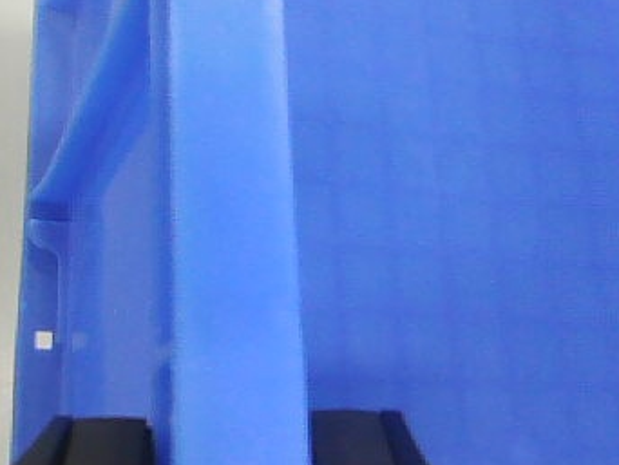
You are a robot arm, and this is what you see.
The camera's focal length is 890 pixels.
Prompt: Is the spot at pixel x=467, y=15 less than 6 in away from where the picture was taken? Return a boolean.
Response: False

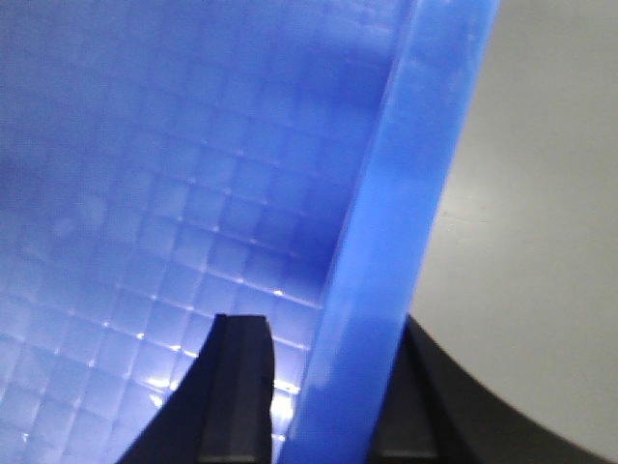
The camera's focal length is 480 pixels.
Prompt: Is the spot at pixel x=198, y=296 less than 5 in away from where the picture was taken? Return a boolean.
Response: False

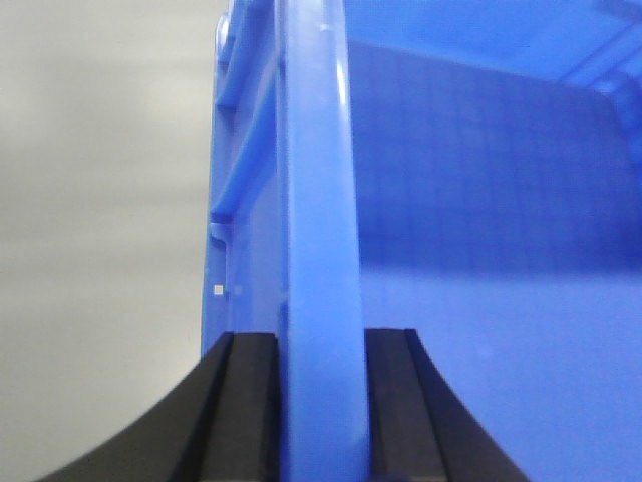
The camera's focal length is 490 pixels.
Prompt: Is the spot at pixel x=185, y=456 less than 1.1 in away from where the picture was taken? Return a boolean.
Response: False

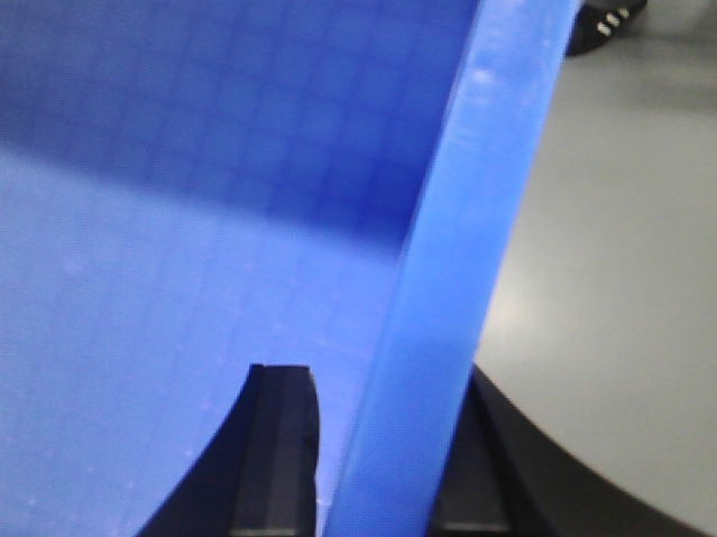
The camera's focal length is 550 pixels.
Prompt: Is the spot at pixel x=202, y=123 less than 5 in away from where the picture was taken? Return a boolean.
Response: False

